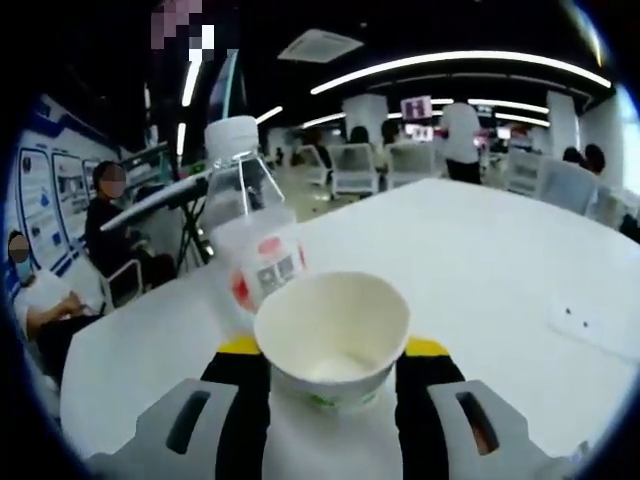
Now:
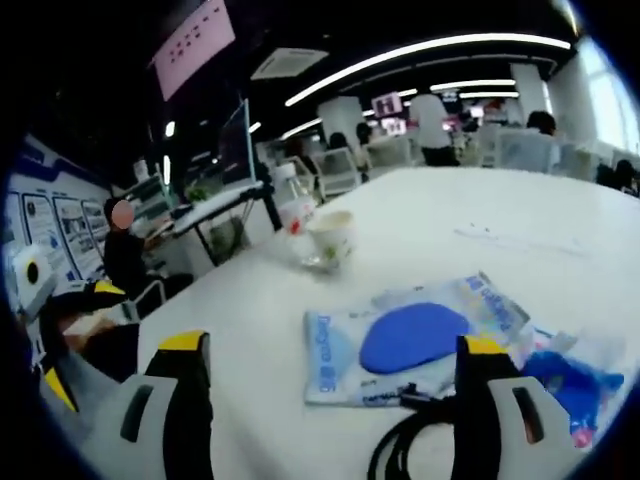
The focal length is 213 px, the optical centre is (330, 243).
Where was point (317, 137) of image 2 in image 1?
[338, 131]
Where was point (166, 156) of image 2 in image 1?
[182, 124]
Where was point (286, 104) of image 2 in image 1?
[311, 92]
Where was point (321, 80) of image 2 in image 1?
[351, 73]
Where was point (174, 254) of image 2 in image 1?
[161, 232]
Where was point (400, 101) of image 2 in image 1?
[431, 107]
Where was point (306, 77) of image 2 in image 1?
[336, 67]
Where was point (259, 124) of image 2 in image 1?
[280, 108]
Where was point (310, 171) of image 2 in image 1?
[324, 163]
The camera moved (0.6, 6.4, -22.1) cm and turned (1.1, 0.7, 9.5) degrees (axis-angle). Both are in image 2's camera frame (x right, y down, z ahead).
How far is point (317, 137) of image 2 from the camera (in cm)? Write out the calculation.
Same point in image 1: (338, 131)
Lens distortion: too large to triangulate
Depth ≈ 485.1 cm
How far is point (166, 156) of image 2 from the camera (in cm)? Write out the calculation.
Same point in image 1: (182, 124)
Lens distortion: too large to triangulate
Depth ≈ 316.5 cm
